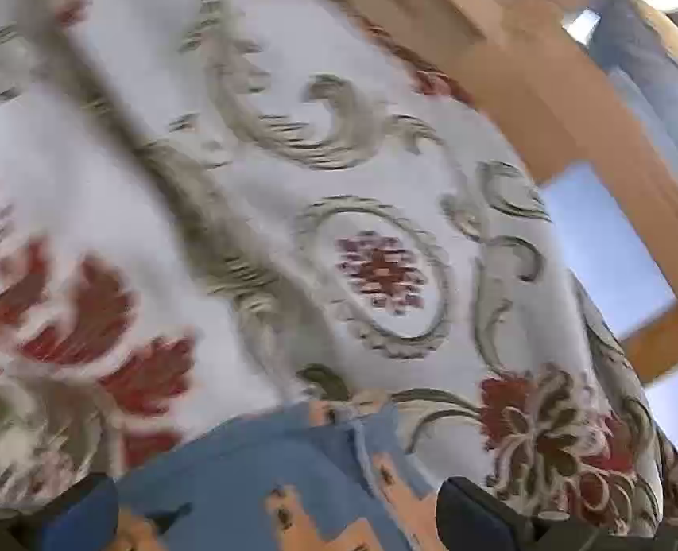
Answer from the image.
> What's the camera-distance offset of point (382, 282) beyond point (177, 386)? I need it in centimetres.
7.7
> Depth estimate for point (136, 347), please. I need it in centimetres.
19.4
> Where along the depth axis is point (499, 347), counting from the camera? I need it in centimetres.
29.5
> Tell me how far into the scene point (252, 87) sits, measured from the camera. I need it in centimetres.
28.1
> How far into the scene is point (306, 108), counting from the camera? I need it in centimetres.
28.9
> Depth estimate for point (123, 242), please. I need it in centimetres.
22.1
> For the log: distance between point (177, 386) and point (252, 87)? I need it in centimetres.
15.9
